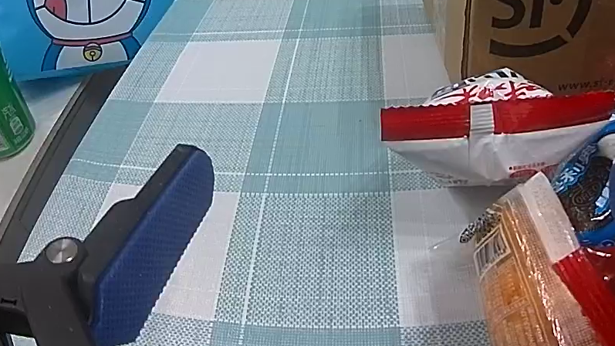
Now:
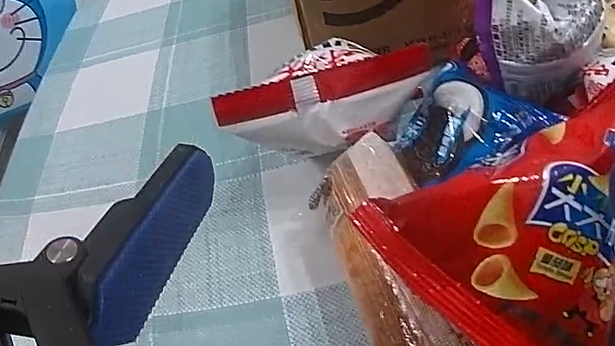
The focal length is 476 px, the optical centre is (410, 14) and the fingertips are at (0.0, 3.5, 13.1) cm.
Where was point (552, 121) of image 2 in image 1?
out of view
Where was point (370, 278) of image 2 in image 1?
[533, 325]
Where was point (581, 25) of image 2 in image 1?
out of view
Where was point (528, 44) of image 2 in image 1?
out of view
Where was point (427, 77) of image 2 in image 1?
[601, 125]
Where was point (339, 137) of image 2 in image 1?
[505, 172]
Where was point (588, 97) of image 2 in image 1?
out of view
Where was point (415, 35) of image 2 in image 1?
[573, 79]
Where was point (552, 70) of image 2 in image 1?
out of view
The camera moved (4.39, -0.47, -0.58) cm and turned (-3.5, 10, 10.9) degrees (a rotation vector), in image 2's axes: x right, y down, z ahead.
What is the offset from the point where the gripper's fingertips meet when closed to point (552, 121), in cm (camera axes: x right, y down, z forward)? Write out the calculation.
Match in image 1: out of view, so can't triangulate
Depth by eye ≈ 18.2 cm
Right of the camera ≈ 5.8 cm
Down from the camera ≈ 4.3 cm
Offset = (right, down, depth) - fingertips = (5.8, 4.3, 18.2) - (0.0, 3.5, 13.1) = (5.8, 0.8, 5.1) cm
Between the fingers? no
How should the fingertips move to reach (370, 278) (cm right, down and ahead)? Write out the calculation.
Match in image 1: (533, 325)
Lens distortion: too large to triangulate
Depth by eye ≈ 13.3 cm
Right of the camera ≈ -1.2 cm
Down from the camera ≈ 8.3 cm
Offset = (right, down, depth) - fingertips = (-1.2, 8.3, 13.3) - (0.0, 3.5, 13.1) = (-1.2, 4.8, 0.2) cm
Between the fingers? no
